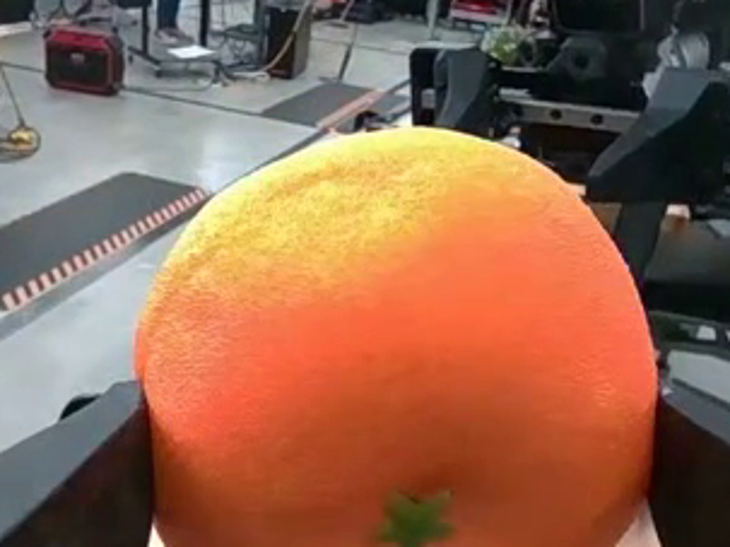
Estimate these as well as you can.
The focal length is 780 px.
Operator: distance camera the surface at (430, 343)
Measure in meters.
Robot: 0.090
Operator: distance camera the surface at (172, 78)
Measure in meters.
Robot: 5.568
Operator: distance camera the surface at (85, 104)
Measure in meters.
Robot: 4.799
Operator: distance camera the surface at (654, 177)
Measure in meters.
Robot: 0.339
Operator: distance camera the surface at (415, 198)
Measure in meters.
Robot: 0.094
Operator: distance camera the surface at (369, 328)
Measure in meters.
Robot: 0.089
